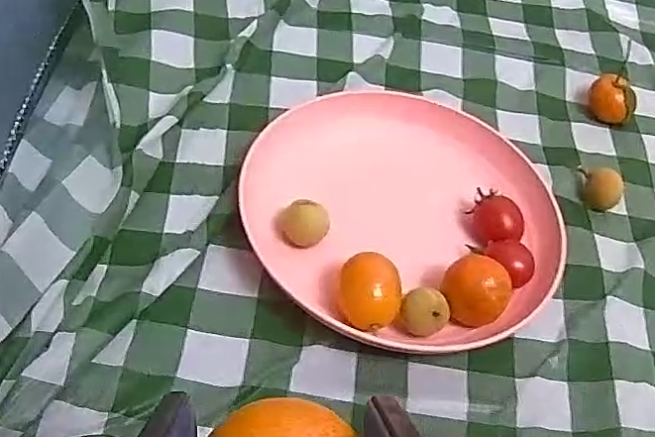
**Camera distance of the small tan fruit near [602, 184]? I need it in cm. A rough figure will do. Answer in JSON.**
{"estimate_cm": 46}

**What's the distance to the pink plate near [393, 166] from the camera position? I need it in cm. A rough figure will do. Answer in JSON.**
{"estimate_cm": 47}

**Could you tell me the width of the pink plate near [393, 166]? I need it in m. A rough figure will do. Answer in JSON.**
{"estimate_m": 0.20}

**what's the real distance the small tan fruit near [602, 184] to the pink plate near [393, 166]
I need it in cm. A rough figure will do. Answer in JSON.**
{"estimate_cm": 15}

